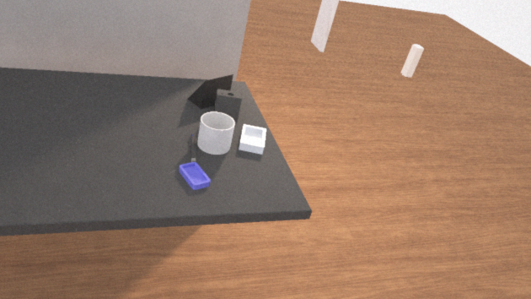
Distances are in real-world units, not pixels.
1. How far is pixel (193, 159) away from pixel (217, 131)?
approx. 0.09 meters
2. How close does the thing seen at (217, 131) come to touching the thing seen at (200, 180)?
approx. 0.07 meters
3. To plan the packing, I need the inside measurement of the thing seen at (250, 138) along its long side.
approx. 0.08 meters
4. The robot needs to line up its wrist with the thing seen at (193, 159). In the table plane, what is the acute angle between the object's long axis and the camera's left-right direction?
approx. 80°
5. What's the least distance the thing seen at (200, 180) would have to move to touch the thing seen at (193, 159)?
approx. 0.01 meters
